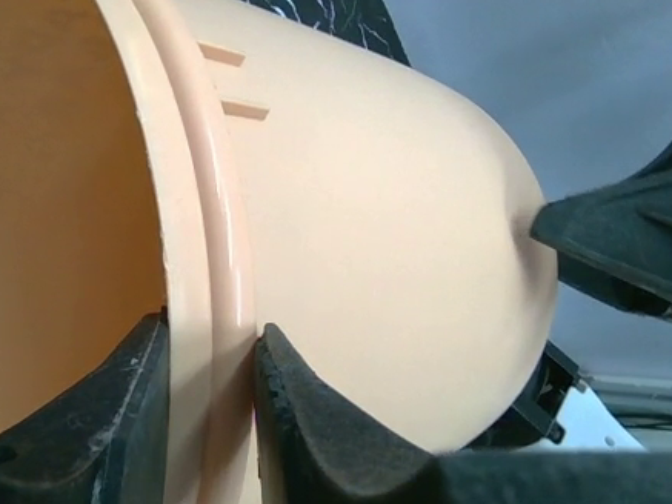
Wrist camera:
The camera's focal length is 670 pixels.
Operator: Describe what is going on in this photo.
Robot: A pale peach, hollow plastic object that looks like a bucket or bin lies tilted across the view, with dark gripper fingers on either side of its rim. Another dark pointed part touches its far end on the right. Behind it are a bluish-grey surface and a patch of black with white veins.
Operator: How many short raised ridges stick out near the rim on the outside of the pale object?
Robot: There are two short ridges near the rim.
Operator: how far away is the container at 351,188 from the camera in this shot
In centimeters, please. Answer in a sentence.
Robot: The camera is 18.3 centimeters from the container at 351,188.
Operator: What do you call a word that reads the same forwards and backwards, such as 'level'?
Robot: It is called a palindrome.
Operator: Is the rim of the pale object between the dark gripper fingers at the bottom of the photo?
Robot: Yes, it is.
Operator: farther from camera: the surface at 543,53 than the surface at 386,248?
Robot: Yes.
